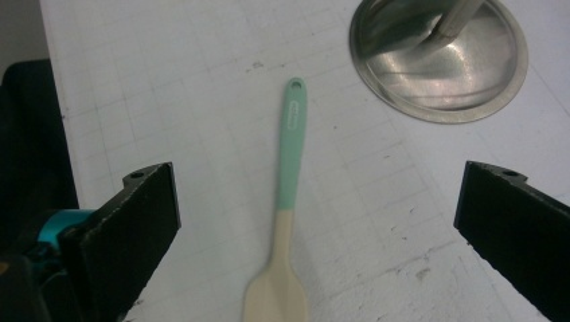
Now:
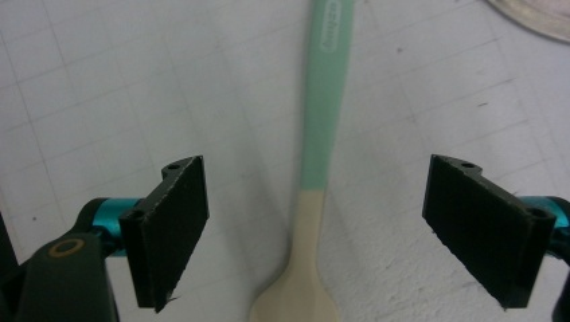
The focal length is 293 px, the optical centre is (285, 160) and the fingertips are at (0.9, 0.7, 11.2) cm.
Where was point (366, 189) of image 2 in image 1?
[319, 210]
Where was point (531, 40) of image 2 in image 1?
[411, 121]
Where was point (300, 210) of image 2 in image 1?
[278, 223]
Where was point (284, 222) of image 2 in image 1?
[268, 232]
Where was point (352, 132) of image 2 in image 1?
[309, 175]
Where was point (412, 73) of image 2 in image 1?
[343, 140]
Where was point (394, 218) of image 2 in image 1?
[337, 228]
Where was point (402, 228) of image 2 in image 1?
[343, 235]
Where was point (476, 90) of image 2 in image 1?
[382, 148]
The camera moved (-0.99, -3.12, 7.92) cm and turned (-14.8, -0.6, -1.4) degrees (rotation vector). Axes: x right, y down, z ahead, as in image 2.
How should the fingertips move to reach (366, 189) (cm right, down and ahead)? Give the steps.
Same point in image 1: (319, 210)
Lens distortion: small
Corrected for the turn = (319, 210) rotated by (14.8, 0.6, 1.4) degrees = (321, 135)
Shift in y = 135 - 189 = -54 px
Pixels from centre = 135 - 160 = -25 px
Depth = (focal length * move down - pixels from centre * move ahead) / shift = (293 * (-3.12) - (-25) * 7.92) / (-54) = (-914.16 - (-198)) / (-54) = -716.16 / (-54) = 13.3 cm
Right of the camera = (x - centre x) * depth / focal length = (366 - 285) * 13.3 / 293 = 3.7 cm
Down from the camera = (y - centre y) * depth / focal length = (189 - 160) * 13.3 / 293 = 1.3 cm
Offset = (right, down, depth) - fingertips = (3.7, 1.3, 13.3) - (0.9, 0.7, 11.2) = (2.8, 0.6, 2.1) cm
Between the fingers? no
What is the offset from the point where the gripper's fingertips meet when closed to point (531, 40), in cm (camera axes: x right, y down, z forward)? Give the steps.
Same point in image 1: (411, 121)
Lens distortion: small
Corrected for the turn = (411, 121) rotated by (14.8, 0.6, 1.4) degrees = (426, 42)
Shift in x = 426 - 531 = -105 px
Pixels from centre = 426 - 285 = 141 px
Depth = (focal length * move right - pixels from centre * move ahead) / shift = (293 * (-0.99) - 141 * 7.92) / (-105) = (-290.07 - 1116.72) / (-105) = -1406.79 / (-105) = 13.4 cm
Right of the camera = (x - centre x) * depth / focal length = (531 - 285) * 13.4 / 293 = 11.3 cm
Down from the camera = (y - centre y) * depth / focal length = (40 - 160) * 13.4 / 293 = -5.5 cm
Offset = (right, down, depth) - fingertips = (11.3, -5.5, 13.4) - (0.9, 0.7, 11.2) = (10.4, -6.2, 2.2) cm
Between the fingers? no
